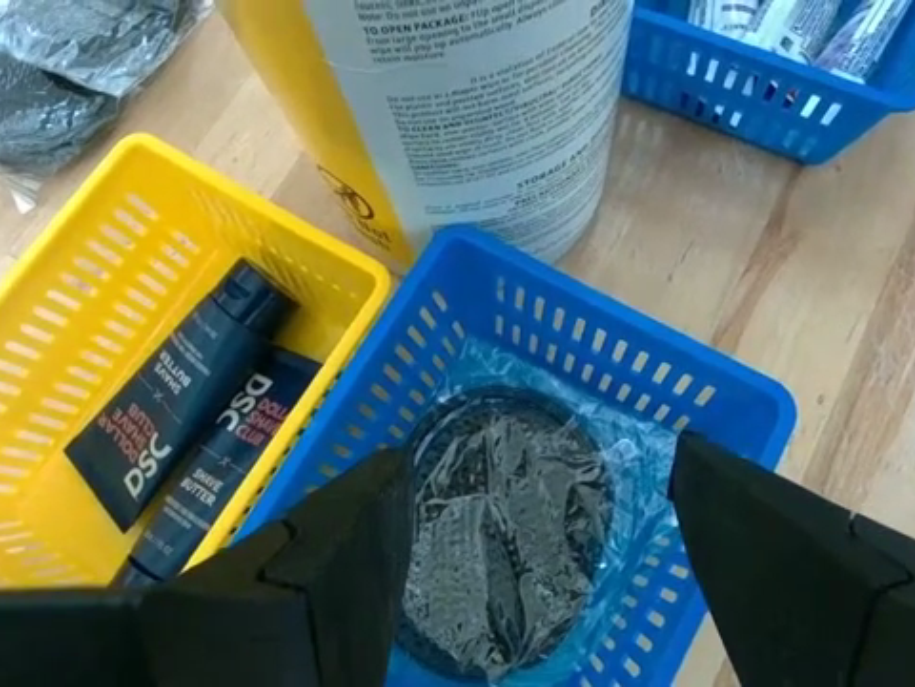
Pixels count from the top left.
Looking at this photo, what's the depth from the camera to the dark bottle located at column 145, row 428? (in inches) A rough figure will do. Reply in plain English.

From the viewpoint of this photo, the dark bottle located at column 145, row 428 is 9in away.

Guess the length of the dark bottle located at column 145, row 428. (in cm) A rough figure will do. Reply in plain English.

At its longest, the dark bottle located at column 145, row 428 measures roughly 10cm.

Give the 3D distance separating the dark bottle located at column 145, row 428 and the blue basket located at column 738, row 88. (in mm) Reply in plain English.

The distance of the dark bottle located at column 145, row 428 from the blue basket located at column 738, row 88 is about 243mm.

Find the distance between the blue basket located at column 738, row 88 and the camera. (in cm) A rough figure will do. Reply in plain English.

The depth of the blue basket located at column 738, row 88 is 22cm.

